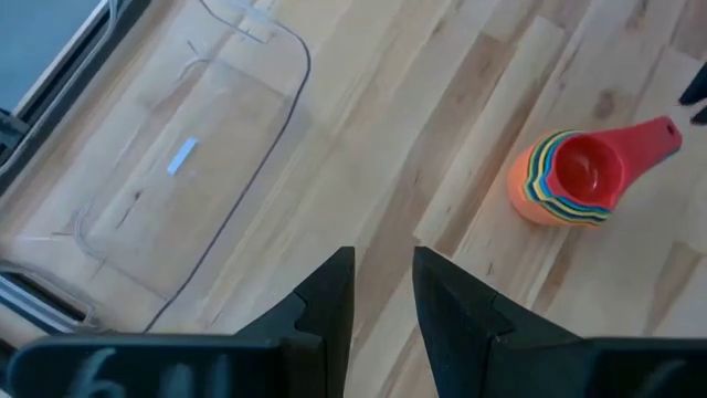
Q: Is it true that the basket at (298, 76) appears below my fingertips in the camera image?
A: No.
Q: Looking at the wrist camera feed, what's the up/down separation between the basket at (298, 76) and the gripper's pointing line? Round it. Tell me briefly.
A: The basket at (298, 76) is 5cm up.
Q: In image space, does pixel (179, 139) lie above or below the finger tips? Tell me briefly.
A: In the picture, pixel (179, 139) is above the finger tips.
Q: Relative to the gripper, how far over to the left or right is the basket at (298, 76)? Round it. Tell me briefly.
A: Should be 7cm to the left.
